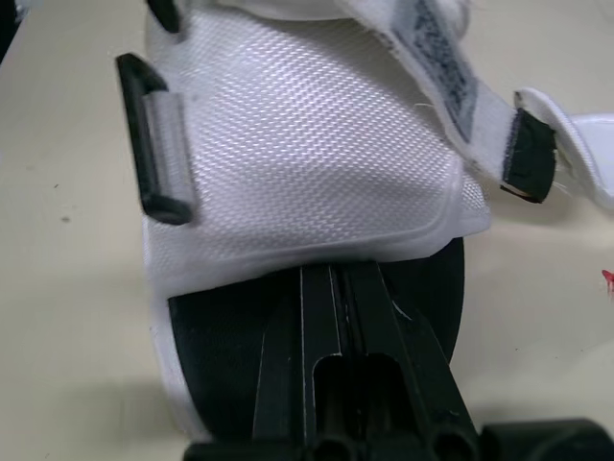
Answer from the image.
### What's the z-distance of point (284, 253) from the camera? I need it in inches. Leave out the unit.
3.0

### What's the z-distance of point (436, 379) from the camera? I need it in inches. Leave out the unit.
2.4

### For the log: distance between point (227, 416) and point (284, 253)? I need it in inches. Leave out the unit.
1.8

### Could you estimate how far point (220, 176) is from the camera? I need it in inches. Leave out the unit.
3.0

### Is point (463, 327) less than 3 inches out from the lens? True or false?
false

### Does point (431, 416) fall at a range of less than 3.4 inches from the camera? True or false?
true

